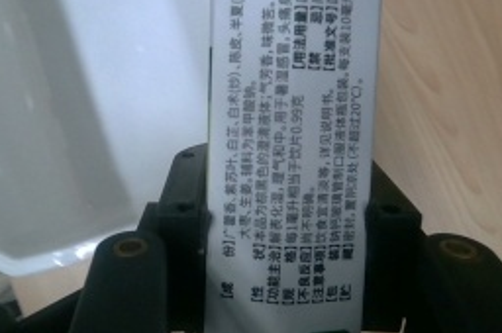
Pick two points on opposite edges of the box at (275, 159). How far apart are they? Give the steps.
Actual size ≈ 3.1 cm
Edge pixels: (209, 158), (372, 162)
Size in the image = √((372 − 209)² + (162 − 158)²) = 163 px
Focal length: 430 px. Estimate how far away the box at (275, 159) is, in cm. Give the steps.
Depth = focal length × actual size ÷ size in the image = 430 × 3.1 ÷ 163 = 8.2 cm
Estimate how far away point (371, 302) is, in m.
0.083
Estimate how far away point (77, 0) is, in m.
0.311
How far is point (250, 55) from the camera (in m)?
0.078
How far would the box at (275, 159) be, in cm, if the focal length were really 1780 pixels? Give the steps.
Depth = focal length × actual size ÷ size in the image = 1780 × 3.1 ÷ 163 = 33.9 cm
